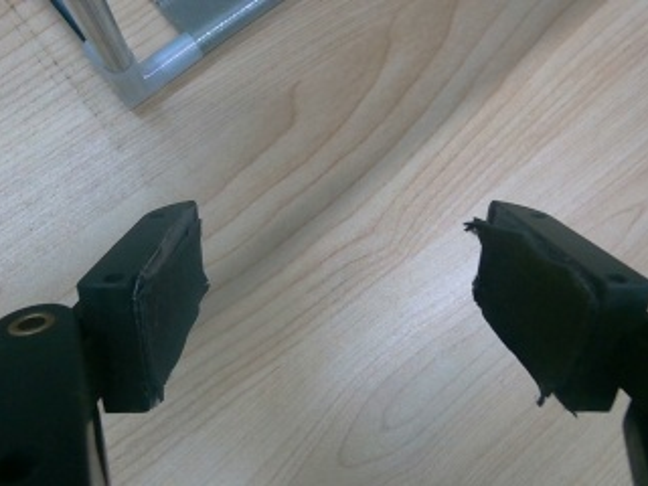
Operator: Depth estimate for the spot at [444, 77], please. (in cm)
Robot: ~19.2 centimetres
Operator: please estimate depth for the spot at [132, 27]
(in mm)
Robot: ~172 millimetres
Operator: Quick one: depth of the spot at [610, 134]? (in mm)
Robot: ~203 millimetres
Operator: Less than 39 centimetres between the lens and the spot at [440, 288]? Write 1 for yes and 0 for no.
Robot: 1
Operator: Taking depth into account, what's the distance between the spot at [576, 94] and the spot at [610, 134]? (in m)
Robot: ~0.024 metres
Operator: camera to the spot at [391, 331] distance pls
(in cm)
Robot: ~17.7 centimetres
